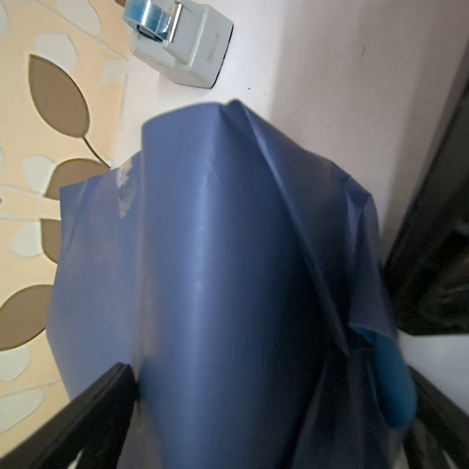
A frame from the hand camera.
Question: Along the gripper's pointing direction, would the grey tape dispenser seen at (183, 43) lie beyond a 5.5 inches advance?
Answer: yes

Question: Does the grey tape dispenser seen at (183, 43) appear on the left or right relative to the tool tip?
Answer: left

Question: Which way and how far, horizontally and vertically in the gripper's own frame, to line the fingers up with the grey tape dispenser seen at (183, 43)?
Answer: left by 2.4 inches / up by 4.8 inches

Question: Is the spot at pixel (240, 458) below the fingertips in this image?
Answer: yes

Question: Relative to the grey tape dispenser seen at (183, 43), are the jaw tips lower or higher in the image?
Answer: lower

